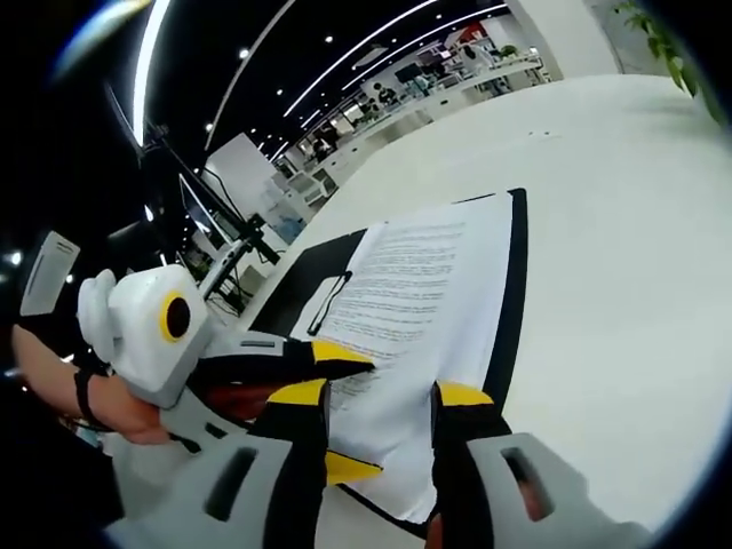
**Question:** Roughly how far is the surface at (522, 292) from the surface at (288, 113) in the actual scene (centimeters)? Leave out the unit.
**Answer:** 604.0

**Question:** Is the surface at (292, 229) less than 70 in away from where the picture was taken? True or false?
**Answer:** False.

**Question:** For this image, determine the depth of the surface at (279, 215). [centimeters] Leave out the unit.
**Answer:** 392.9

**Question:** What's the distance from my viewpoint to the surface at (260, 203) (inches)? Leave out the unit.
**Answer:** 153.9

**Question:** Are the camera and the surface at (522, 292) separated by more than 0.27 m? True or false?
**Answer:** False.

